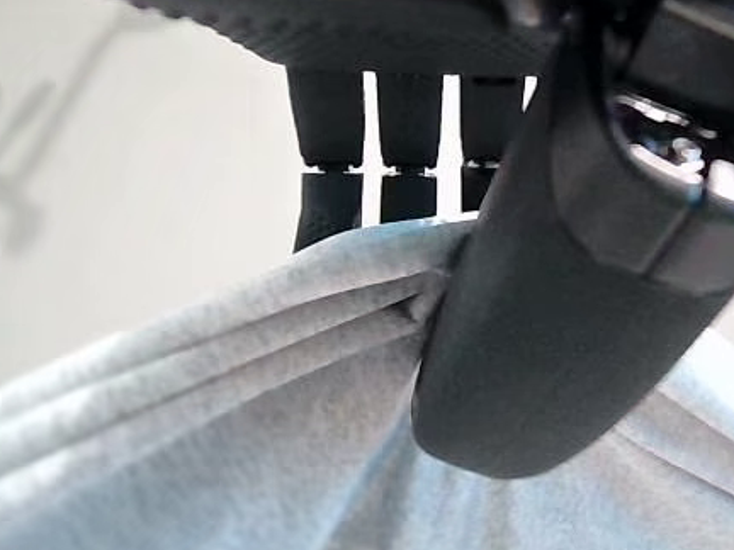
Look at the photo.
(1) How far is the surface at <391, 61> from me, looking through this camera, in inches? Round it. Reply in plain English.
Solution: Measured from the camera, the surface at <391, 61> is 3 in away.
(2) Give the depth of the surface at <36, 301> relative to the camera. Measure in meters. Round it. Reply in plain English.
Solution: The depth of the surface at <36, 301> is 0.59 m.
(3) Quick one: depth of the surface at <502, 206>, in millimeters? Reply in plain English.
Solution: The camera sees the surface at <502, 206> at a depth of 61 mm.
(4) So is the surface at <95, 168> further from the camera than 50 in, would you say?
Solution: no
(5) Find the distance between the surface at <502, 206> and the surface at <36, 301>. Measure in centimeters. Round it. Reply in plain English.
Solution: Taking depth into account, the surface at <502, 206> and the surface at <36, 301> are 63 cm apart.
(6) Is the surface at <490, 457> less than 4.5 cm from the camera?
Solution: no
